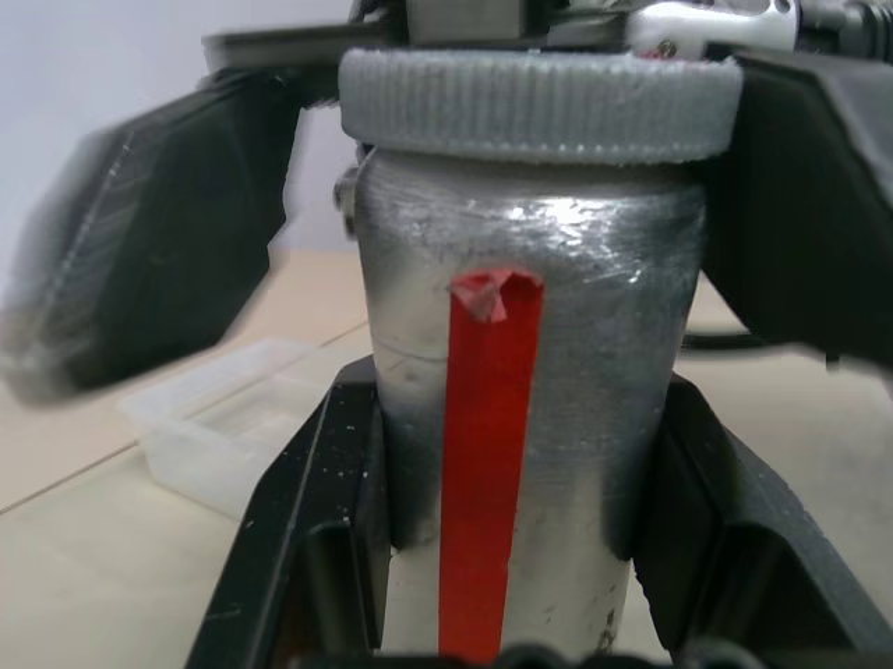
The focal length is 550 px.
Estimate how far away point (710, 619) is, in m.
0.065
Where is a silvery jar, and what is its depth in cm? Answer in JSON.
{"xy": [532, 420], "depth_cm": 6.2}
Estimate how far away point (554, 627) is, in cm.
7.9
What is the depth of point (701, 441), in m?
0.069
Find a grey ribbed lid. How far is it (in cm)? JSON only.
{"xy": [543, 106], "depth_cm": 5.3}
